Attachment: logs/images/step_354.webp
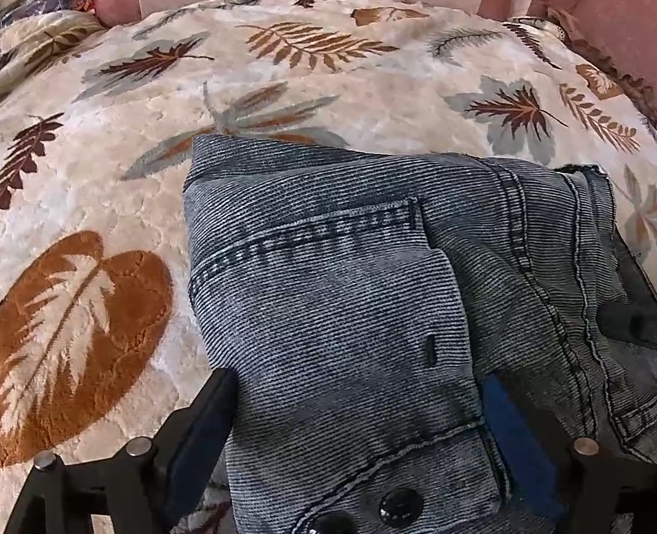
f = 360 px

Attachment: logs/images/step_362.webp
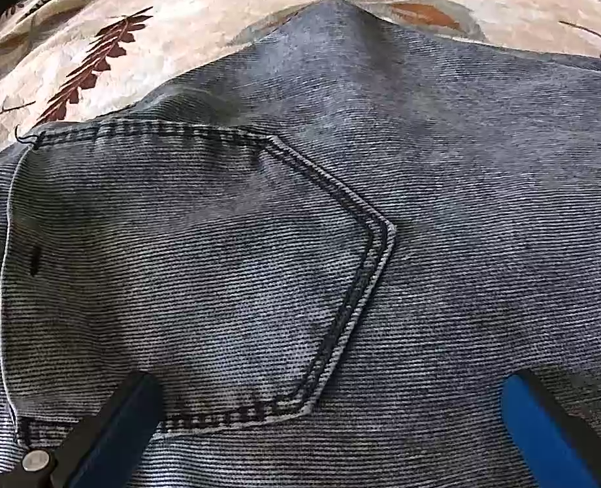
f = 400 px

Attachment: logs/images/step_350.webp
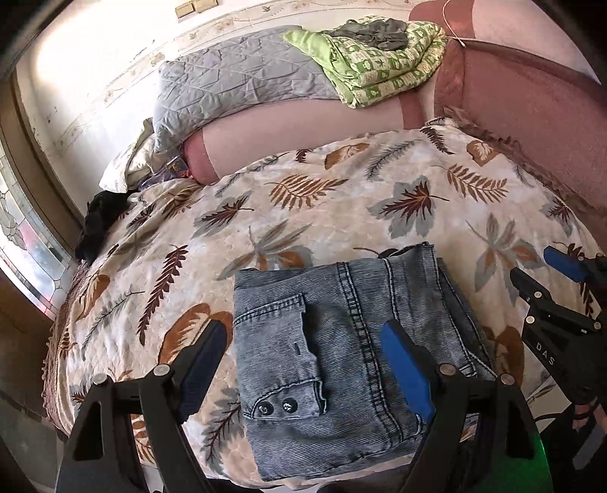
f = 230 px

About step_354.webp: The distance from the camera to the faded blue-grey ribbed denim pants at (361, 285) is 11.2 centimetres.
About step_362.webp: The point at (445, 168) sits 12.8 centimetres from the camera.
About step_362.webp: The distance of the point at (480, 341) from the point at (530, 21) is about 21.7 centimetres.
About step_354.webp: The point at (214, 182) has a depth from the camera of 13.5 centimetres.
